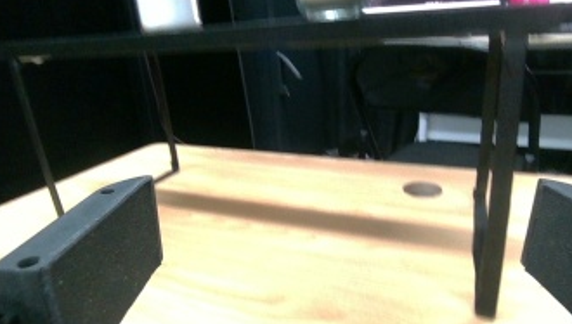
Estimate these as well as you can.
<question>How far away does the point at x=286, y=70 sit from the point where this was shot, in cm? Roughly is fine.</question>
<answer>196 cm</answer>
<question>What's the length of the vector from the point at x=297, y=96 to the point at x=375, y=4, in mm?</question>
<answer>634 mm</answer>
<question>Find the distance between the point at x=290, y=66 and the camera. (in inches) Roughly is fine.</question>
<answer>78 in</answer>
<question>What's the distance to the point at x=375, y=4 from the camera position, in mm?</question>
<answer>1954 mm</answer>
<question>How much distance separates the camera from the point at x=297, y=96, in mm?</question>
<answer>2102 mm</answer>
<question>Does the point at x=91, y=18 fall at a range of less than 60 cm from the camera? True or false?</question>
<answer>false</answer>
